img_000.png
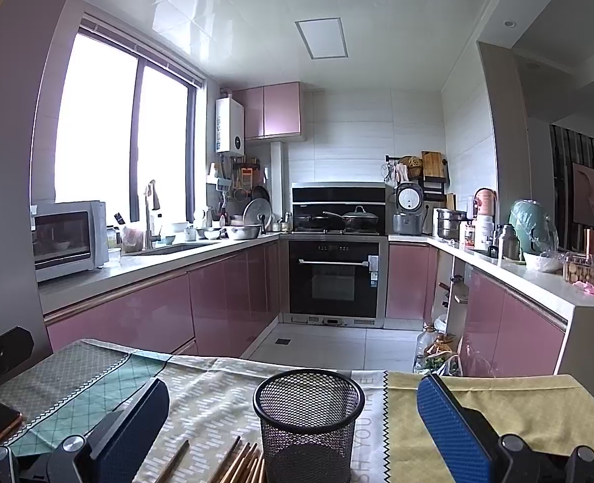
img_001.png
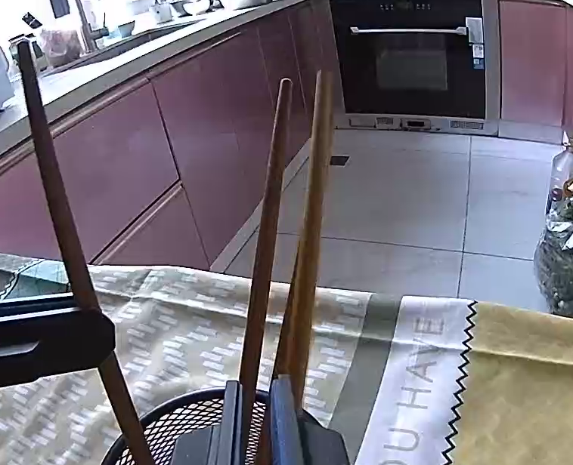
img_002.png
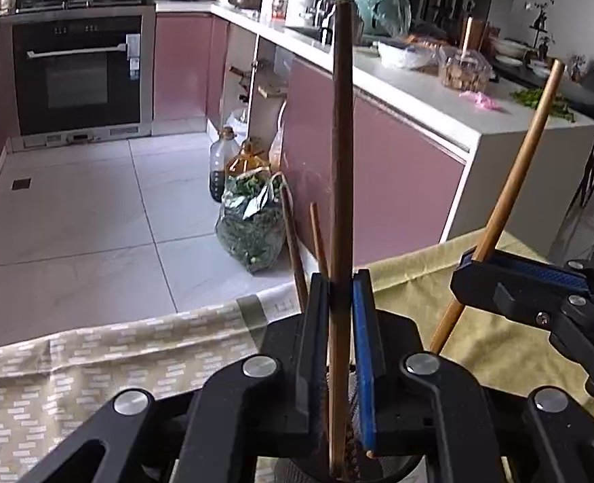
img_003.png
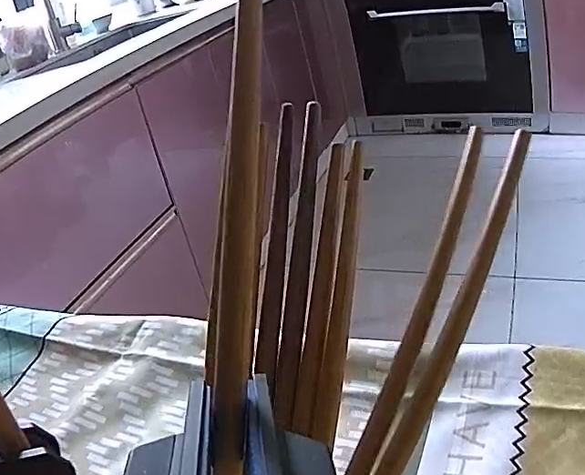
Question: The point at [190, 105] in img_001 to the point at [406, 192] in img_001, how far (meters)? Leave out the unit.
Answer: 0.98

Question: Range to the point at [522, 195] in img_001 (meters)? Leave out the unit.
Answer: 1.73

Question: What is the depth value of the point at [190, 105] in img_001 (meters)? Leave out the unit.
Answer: 1.30

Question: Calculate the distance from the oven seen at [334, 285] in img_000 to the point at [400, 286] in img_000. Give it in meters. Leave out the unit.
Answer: 0.55

